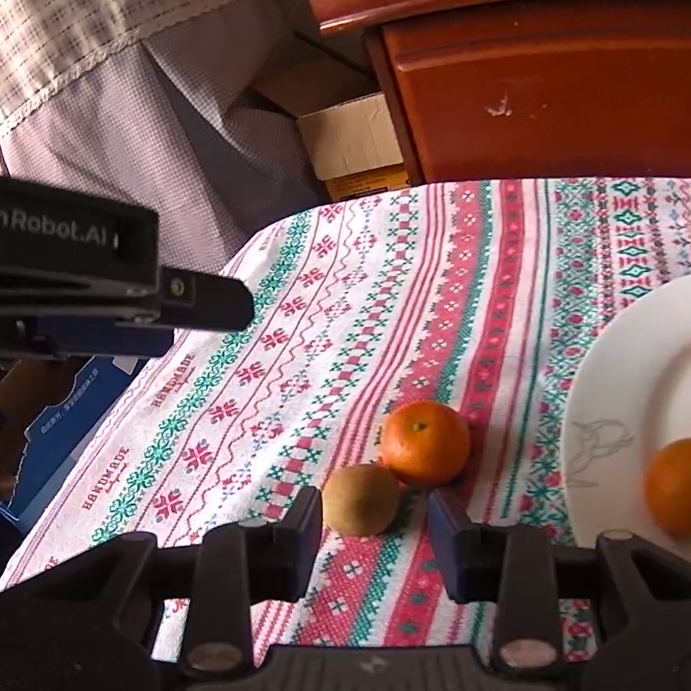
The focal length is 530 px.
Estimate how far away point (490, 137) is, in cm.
30.2
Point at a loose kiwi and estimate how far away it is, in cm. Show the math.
Location: (360, 498)
Endpoints: (363, 463), (363, 537)
Span in pixels = 537 − 463 = 74 px
Real span ≈ 2.6 cm
Distance = focal length × real span / span in pixels = 530 × 2.6 / 74 = 18.6 cm
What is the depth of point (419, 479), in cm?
18.7
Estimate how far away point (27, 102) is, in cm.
39.9
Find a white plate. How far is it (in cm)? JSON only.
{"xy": [650, 352], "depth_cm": 19.4}
